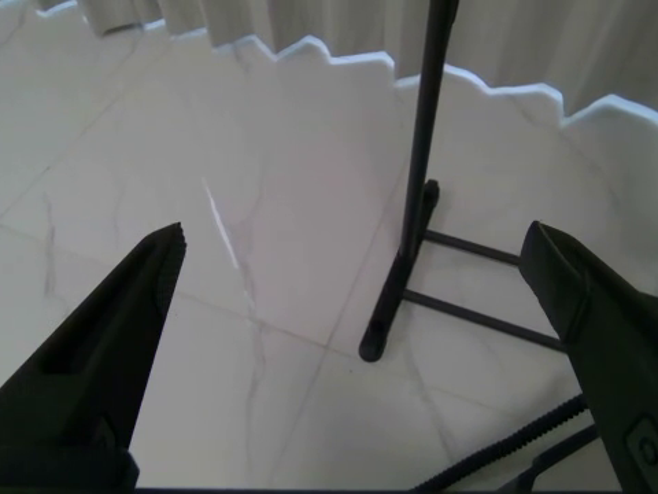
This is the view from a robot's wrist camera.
The range from the camera to the spot at pixel (344,140) is 104 centimeters.
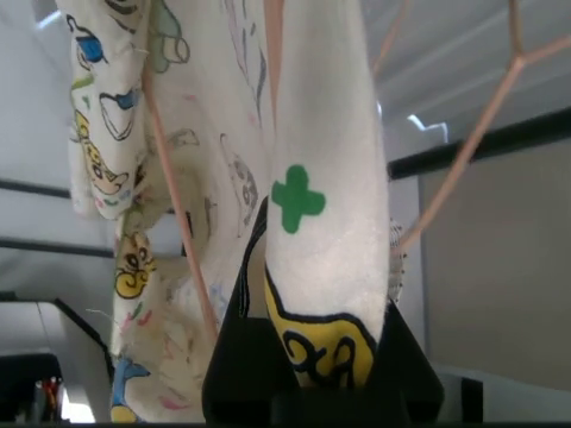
The range from the camera to the spot at pixel (446,329) is 146 centimeters.
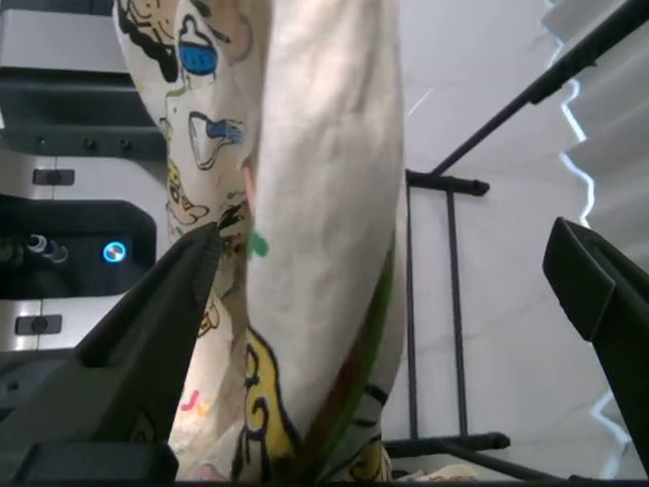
The range from the camera to the spot at pixel (638,72) is 122 centimeters.
